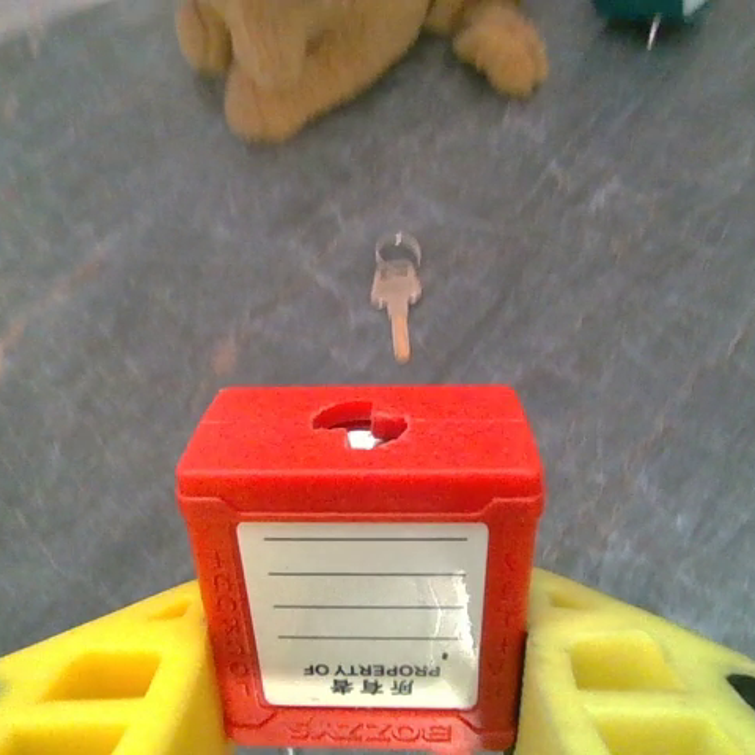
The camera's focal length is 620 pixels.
If a robot cleared objects in order of distance from the camera, nearest first, would the small metal key seen at 395,283 be cleared before the red padlock?
Options: no | yes
Answer: no
In a camera frame with z pointing forward, is the z-offset from the red padlock to the small metal key seen at 395,283 positive or negative?
Options: negative | positive
Answer: positive
If the photo were a map with north at the top, would the red padlock be south of the small metal key seen at 395,283?
Options: yes | no
Answer: yes
